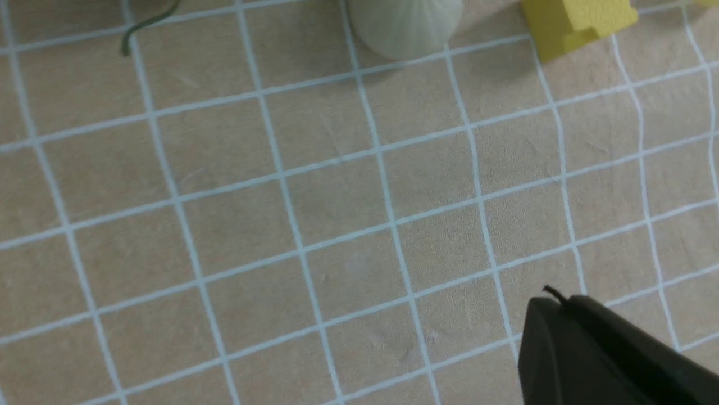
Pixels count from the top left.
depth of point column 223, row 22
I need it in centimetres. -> 23.5 centimetres
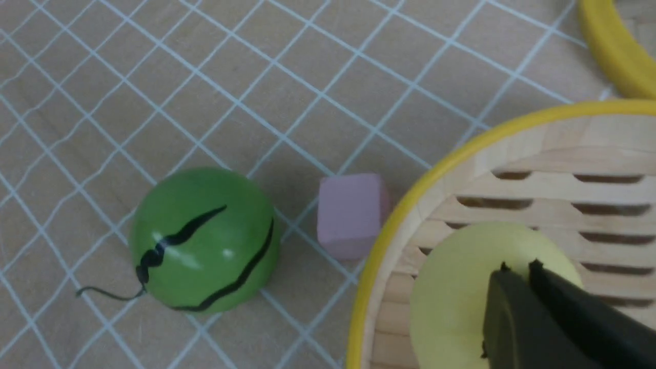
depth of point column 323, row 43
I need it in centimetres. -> 34.9 centimetres
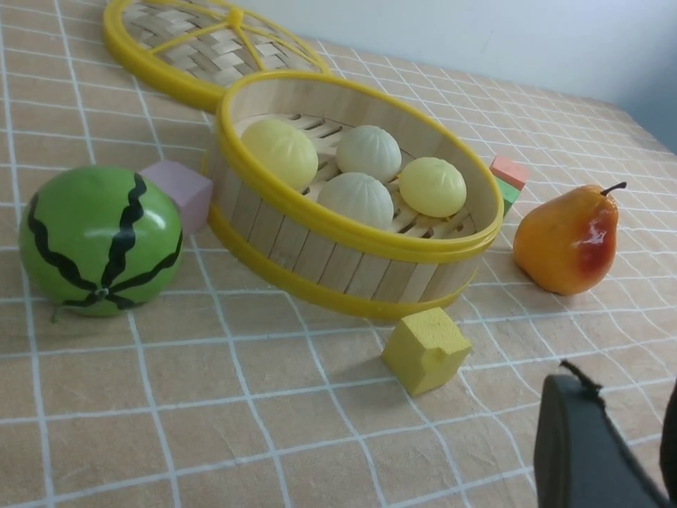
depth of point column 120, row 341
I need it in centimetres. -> 33.5 centimetres
